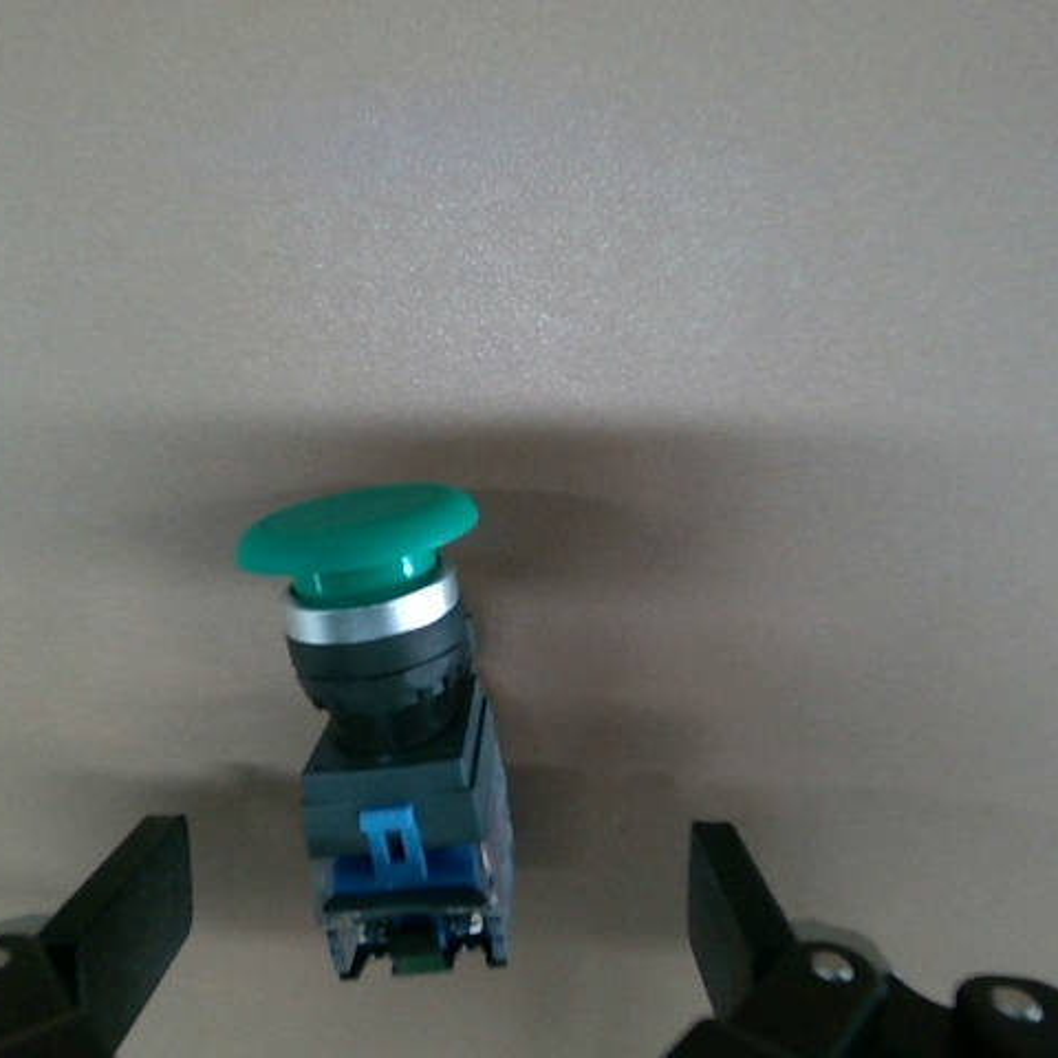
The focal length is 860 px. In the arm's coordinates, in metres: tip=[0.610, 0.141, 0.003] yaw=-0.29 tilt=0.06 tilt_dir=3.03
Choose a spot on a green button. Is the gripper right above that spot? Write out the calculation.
Green button: at (353, 549)
Going straight down, the gripper lands at: (447, 842)
Offset right in the image ≈ -0.010 m
Offset up in the image ≈ 0.061 m
Image right, in the arm's axes = (cos(yaw), sin(yaw)) = (cos(-0.29), sin(-0.29)) = (0.958, -0.286)
Image up, in the arm's axes = (-sin(yaw), cos(yaw)) = (0.286, 0.958)
Move = offset right · image right + offset up · image up = -0.010 · (0.958, -0.286) + 0.061 · (0.286, 0.958) = (0.008, 0.061) m
Goal = tip + move = (0.610, 0.141) + (0.008, 0.061) = (0.618, 0.202) m
Distance to move = √(0.008² + 0.061²) = 0.062 m
Lined up (within 0.02 m)? 0.062 ≥ 0.02, so no
